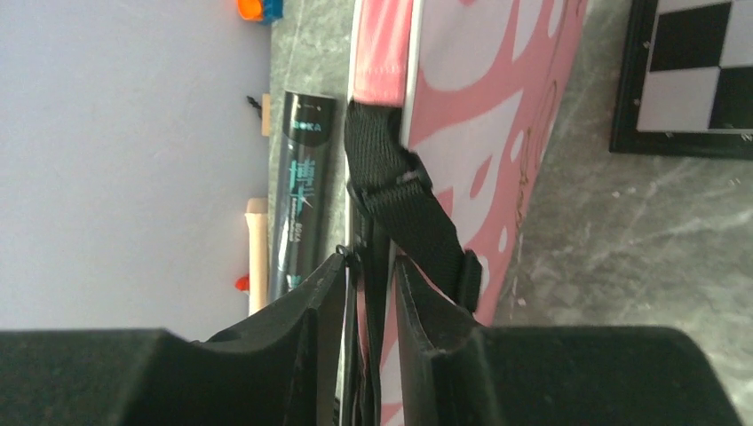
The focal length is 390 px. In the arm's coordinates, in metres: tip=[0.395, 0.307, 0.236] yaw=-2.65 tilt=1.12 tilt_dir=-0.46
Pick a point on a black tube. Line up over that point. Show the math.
Black tube: pixel (309, 110)
Spot straight below the gripper: (601, 227)
Error right in the picture ≈ -0.329 m
Error up in the picture ≈ 0.133 m
Picture right, in the arm's axes = (cos(yaw), sin(yaw)) = (cos(-2.65), sin(-2.65)) = (-0.882, -0.472)
Picture up, in the arm's axes = (-sin(yaw), cos(yaw)) = (0.472, -0.882)
Move = error right × picture right + error up × picture up = -0.329 × (-0.882, -0.472) + 0.133 × (0.472, -0.882) = (0.353, 0.038) m
Target = tip + move = (0.395, 0.307) + (0.353, 0.038) = (0.748, 0.345) m
Distance to move = √(0.353² + 0.038²) = 0.355 m
Lined up to begin with (within 0.02 m)? 0.355 ≥ 0.02, so no
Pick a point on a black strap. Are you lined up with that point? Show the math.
Black strap: pixel (391, 182)
Spot straight below the gripper: (601, 227)
Error right in the picture ≈ 0.030 m (measured parallel to the ground, though from here the point appears left of the landing spot)
Error up in the picture ≈ 0.029 m
Picture right, in the arm's axes = (cos(yaw), sin(yaw)) = (cos(-2.65), sin(-2.65)) = (-0.882, -0.472)
Picture up, in the arm's axes = (-sin(yaw), cos(yaw)) = (0.472, -0.882)
Move = error right × picture right + error up × picture up = 0.030 × (-0.882, -0.472) + 0.029 × (0.472, -0.882) = (-0.013, -0.040) m
Target = tip + move = (0.395, 0.307) + (-0.013, -0.040) = (0.382, 0.267) m
Distance to move = √((-0.013)² + (-0.040)²) = 0.042 m
Lined up (within 0.02 m)? 0.042 ≥ 0.02, so no
